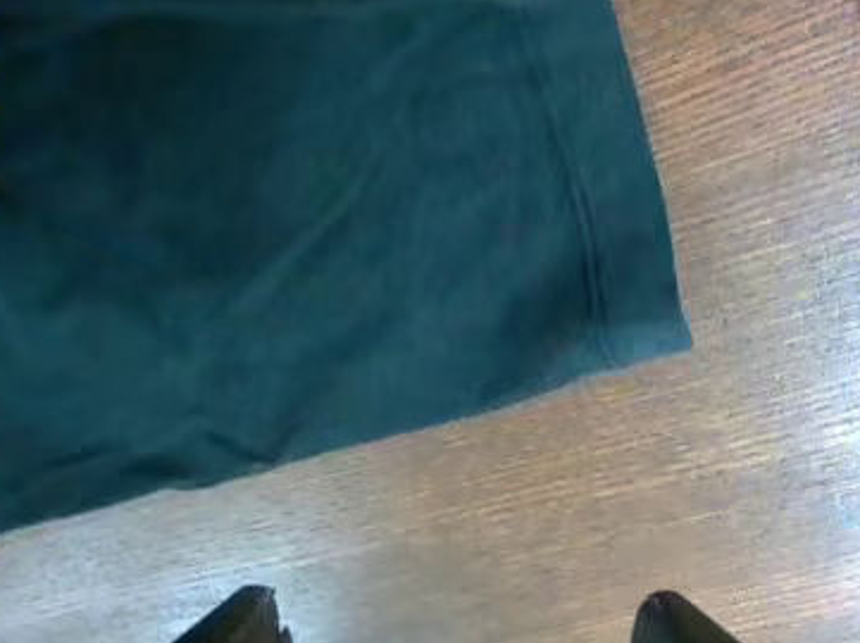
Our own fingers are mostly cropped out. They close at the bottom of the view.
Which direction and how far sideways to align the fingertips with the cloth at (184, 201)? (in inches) Left by 3.3 in
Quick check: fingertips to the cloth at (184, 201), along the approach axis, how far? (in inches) 6.4 in
